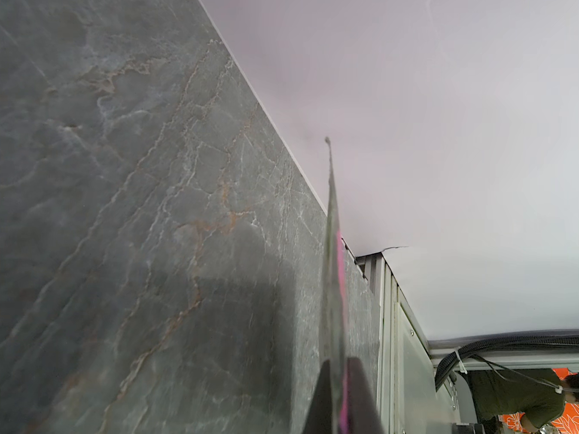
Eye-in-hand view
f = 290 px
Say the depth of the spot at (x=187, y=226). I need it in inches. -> 6.1 inches.
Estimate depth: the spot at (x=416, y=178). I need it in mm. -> 311 millimetres.
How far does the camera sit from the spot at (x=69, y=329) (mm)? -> 109 millimetres.
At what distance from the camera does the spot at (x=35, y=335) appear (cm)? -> 10.2 centimetres.
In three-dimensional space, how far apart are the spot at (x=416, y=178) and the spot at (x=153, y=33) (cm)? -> 26.5 centimetres.
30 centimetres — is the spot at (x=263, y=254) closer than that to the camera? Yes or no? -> Yes.
